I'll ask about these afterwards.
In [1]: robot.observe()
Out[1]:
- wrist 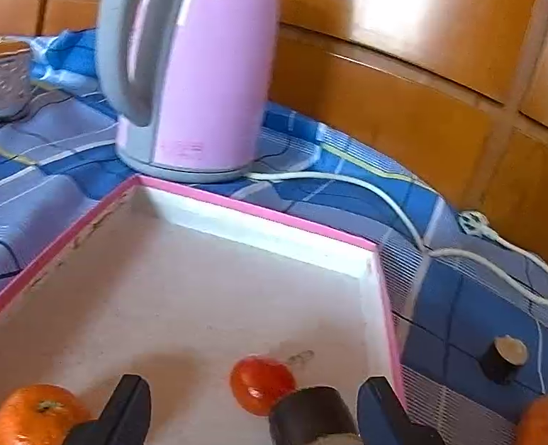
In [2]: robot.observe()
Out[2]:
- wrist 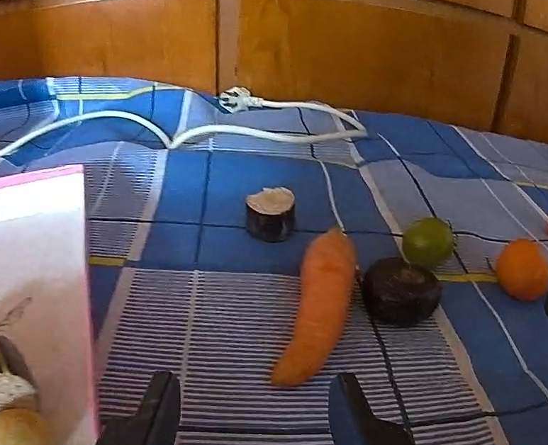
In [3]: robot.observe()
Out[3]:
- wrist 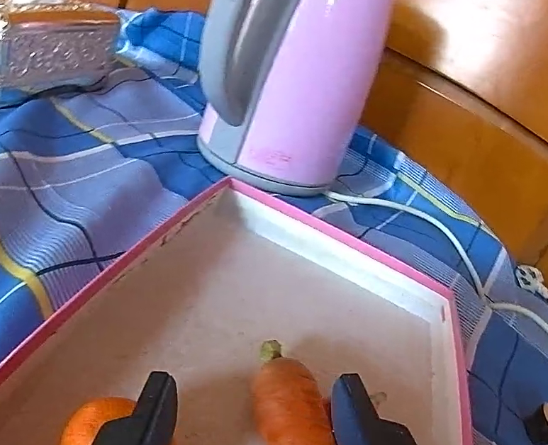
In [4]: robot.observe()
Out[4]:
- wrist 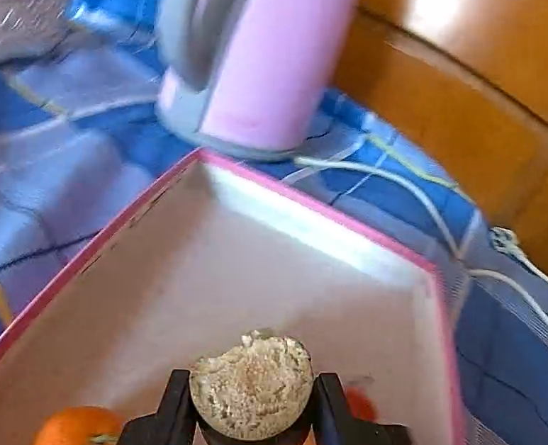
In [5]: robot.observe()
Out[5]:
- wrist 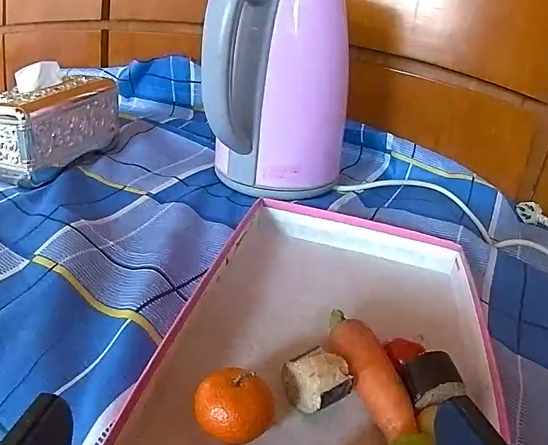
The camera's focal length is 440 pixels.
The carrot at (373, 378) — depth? The depth is 22.1 centimetres.
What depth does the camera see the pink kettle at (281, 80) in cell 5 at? Roughly 40.6 centimetres.
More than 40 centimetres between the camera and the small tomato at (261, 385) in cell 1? no
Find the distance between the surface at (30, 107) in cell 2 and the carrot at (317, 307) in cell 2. They're about 45.5 centimetres apart.
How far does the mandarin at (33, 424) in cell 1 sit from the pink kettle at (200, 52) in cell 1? ~31.2 centimetres
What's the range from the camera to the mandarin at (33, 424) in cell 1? The depth is 11.7 centimetres.
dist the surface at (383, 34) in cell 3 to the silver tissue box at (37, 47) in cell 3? Roughly 33.7 centimetres in a straight line.
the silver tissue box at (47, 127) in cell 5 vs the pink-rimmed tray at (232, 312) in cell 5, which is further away My answer is the silver tissue box.
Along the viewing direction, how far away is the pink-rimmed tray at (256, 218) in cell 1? The depth is 31.6 centimetres.
